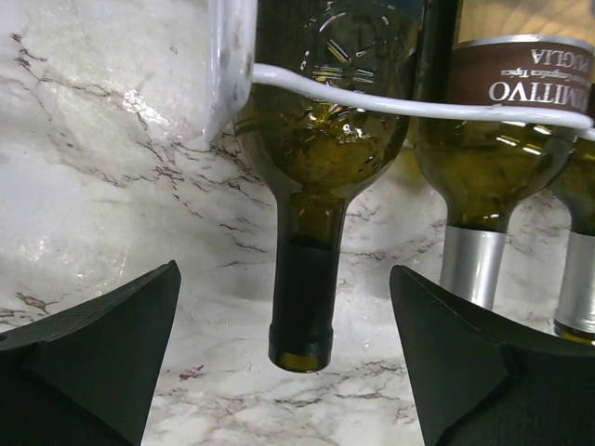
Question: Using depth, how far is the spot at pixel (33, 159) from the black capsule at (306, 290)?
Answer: around 0.142 m

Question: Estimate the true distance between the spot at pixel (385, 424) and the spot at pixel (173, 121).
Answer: around 0.236 m

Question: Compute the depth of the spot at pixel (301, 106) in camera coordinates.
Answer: around 0.126 m

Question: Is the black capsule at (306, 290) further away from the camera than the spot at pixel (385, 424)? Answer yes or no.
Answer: no

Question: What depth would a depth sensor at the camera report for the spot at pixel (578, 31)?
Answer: around 0.143 m

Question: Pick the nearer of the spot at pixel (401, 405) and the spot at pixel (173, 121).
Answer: the spot at pixel (173, 121)

